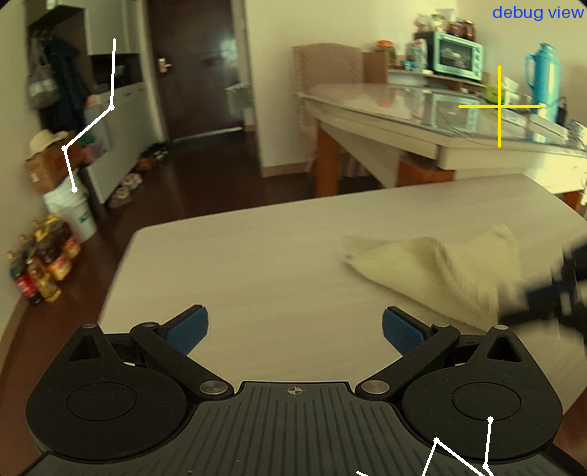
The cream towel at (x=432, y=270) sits 23.9 centimeters from the camera.
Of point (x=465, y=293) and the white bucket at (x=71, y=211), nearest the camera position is point (x=465, y=293).
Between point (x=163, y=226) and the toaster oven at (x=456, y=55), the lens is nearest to point (x=163, y=226).
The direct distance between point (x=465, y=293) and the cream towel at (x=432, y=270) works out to 4.2 centimeters.
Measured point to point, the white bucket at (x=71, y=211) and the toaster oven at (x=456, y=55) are 274.5 centimeters apart.
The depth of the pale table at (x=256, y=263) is 29.3 centimeters.
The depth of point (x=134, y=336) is 7.7 centimeters.
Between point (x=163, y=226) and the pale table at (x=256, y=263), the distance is 16.9 centimeters.
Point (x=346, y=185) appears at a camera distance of 155.6 centimeters.
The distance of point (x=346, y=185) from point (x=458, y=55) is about 125.9 centimeters.
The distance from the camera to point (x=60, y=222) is 119.4 centimeters.
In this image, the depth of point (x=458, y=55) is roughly 128.0 centimeters.
